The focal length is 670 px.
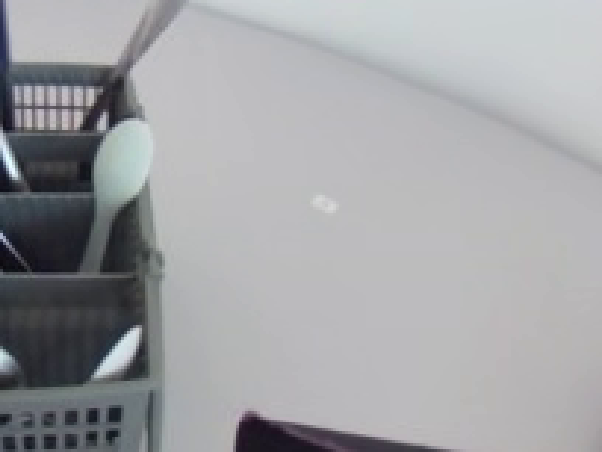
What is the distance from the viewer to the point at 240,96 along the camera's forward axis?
603 mm

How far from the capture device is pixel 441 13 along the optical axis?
668mm

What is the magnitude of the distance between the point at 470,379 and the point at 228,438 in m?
0.16

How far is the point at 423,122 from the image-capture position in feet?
2.08

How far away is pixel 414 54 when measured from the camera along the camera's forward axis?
701 mm

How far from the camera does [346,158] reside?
554 mm

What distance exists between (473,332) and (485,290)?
0.149 ft

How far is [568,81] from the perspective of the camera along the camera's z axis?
2.119ft

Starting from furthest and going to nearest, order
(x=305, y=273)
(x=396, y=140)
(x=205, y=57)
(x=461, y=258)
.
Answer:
1. (x=205, y=57)
2. (x=396, y=140)
3. (x=461, y=258)
4. (x=305, y=273)

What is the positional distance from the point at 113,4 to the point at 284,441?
0.73m

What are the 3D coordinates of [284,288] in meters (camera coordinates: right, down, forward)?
(-0.010, 0.038, 0.420)

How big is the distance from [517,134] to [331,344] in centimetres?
38.2

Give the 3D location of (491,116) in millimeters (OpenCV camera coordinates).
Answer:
(208, -112, 691)

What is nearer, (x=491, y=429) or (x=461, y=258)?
(x=491, y=429)

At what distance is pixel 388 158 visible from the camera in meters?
0.57

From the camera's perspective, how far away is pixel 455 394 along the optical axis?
383mm

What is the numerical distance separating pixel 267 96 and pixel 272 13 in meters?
0.18

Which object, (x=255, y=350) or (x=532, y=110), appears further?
(x=532, y=110)

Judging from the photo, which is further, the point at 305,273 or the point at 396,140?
the point at 396,140

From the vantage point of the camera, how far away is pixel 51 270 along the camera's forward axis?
28.5 cm

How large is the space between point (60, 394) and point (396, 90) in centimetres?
55.3

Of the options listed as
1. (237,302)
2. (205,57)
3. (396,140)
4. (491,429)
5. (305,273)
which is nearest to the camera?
(491,429)

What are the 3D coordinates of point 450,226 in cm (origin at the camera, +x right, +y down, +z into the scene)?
(11.7, -0.1, 51.1)
